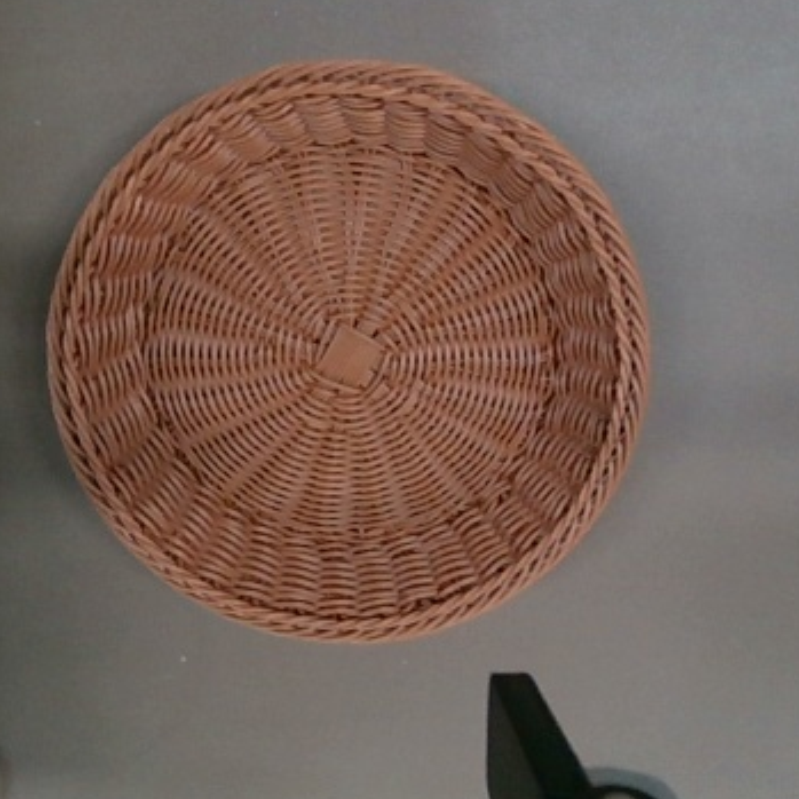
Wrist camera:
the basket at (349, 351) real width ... 29.2 centimeters
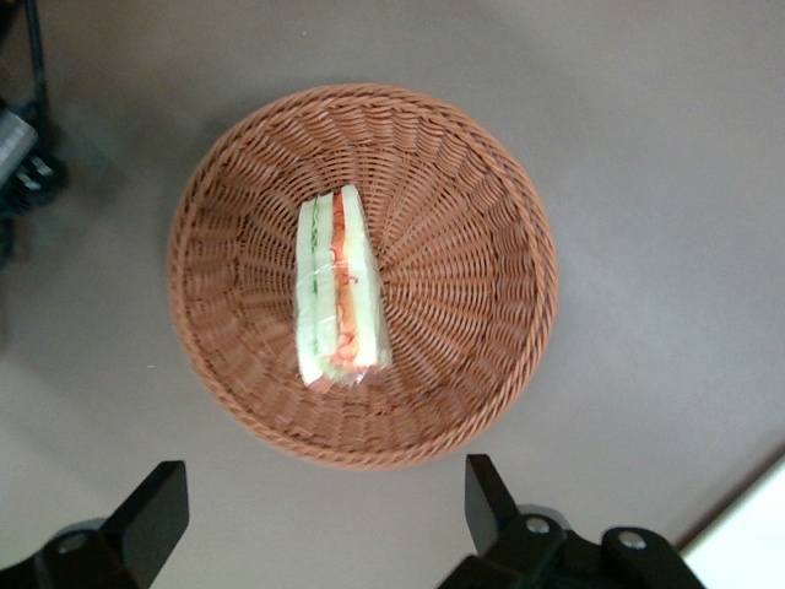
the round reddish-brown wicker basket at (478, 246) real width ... 29.2 centimeters
